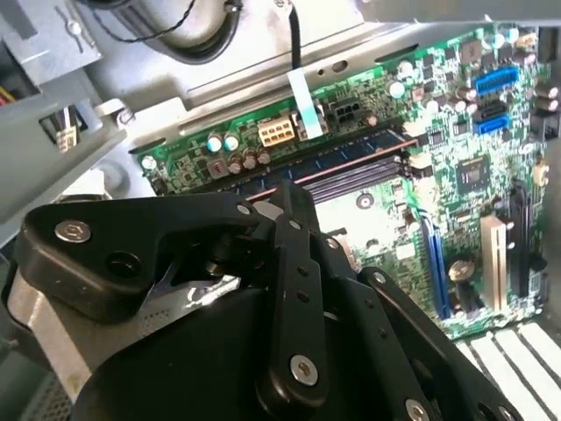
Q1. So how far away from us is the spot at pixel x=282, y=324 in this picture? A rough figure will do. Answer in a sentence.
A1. The distance between the lens and the spot at pixel x=282, y=324 is 70 millimetres.

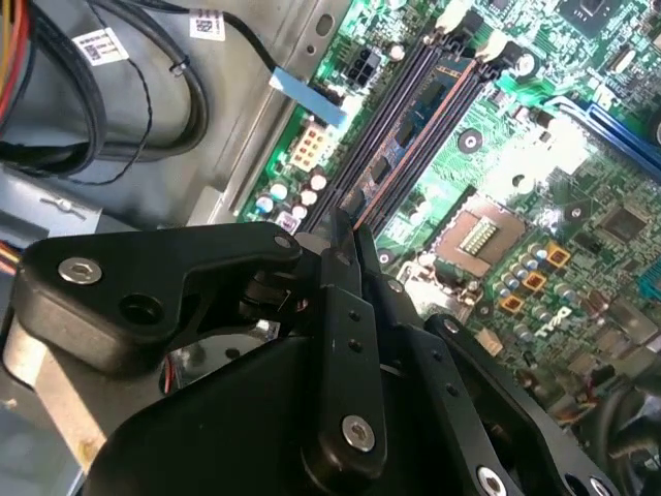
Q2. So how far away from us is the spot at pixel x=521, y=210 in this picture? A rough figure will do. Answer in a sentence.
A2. The distance between the lens and the spot at pixel x=521, y=210 is 216 millimetres.

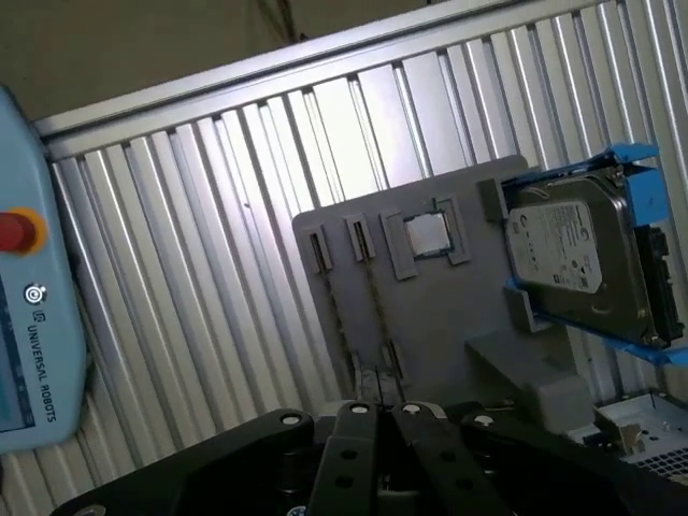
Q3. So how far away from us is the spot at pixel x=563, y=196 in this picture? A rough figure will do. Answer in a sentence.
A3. The distance between the lens and the spot at pixel x=563, y=196 is 261 millimetres.

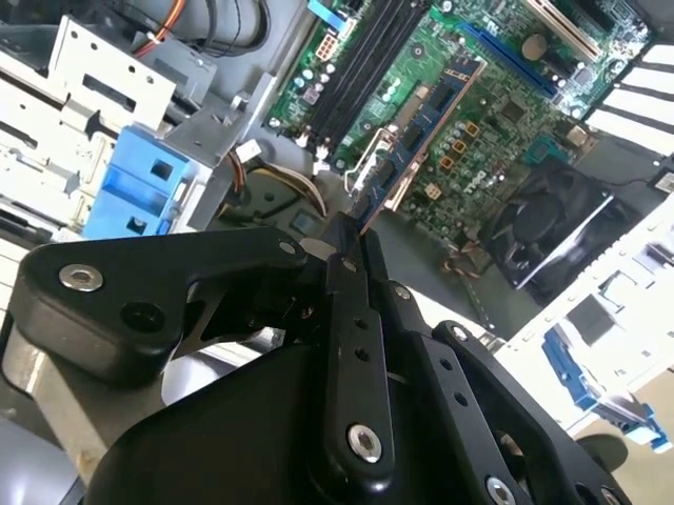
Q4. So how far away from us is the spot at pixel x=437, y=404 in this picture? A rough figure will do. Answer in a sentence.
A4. The distance between the lens and the spot at pixel x=437, y=404 is 77 millimetres.

